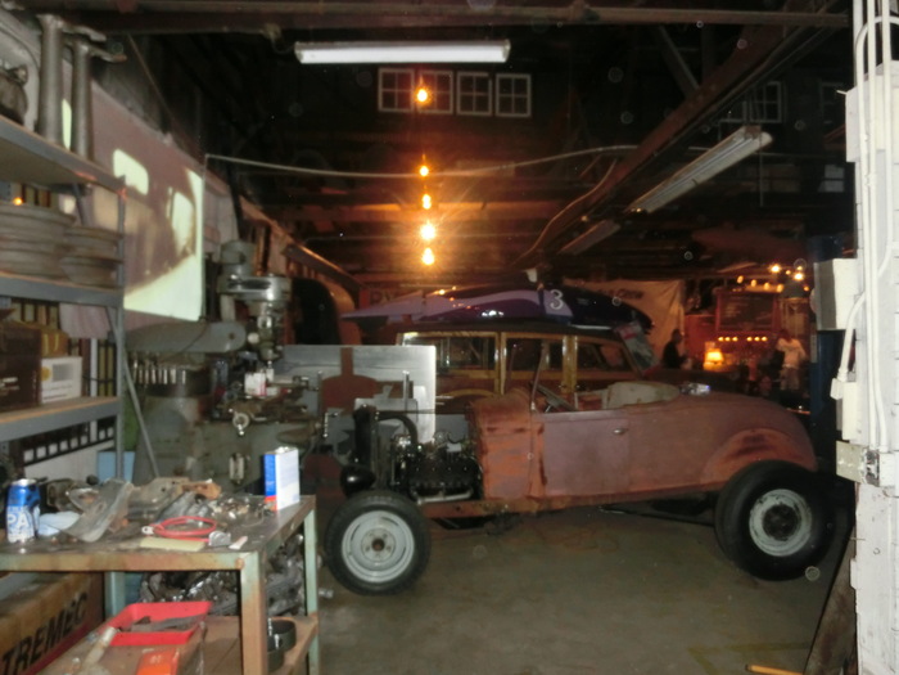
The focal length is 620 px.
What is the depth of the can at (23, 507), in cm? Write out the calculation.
Edge pixels: (22, 478), (22, 543)
Real size ≈ 15.4 cm
Size in the image = 543 - 478 = 65 px
Distance from the camera = focal length * real size / size in the image = 620 * 15.4 / 65 = 146.9 cm
